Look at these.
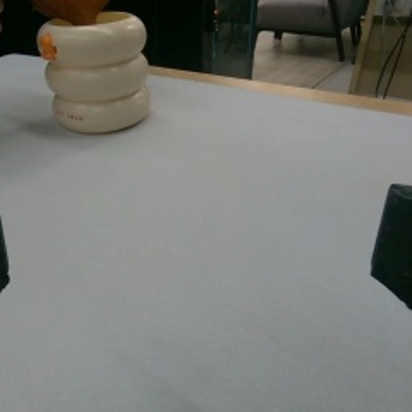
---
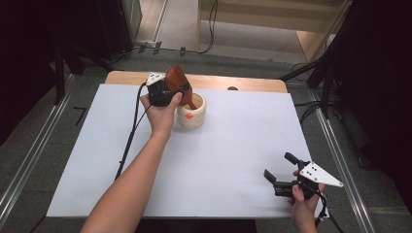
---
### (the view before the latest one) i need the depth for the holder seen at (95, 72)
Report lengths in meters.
0.339 m

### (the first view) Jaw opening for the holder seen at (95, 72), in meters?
0.096 m

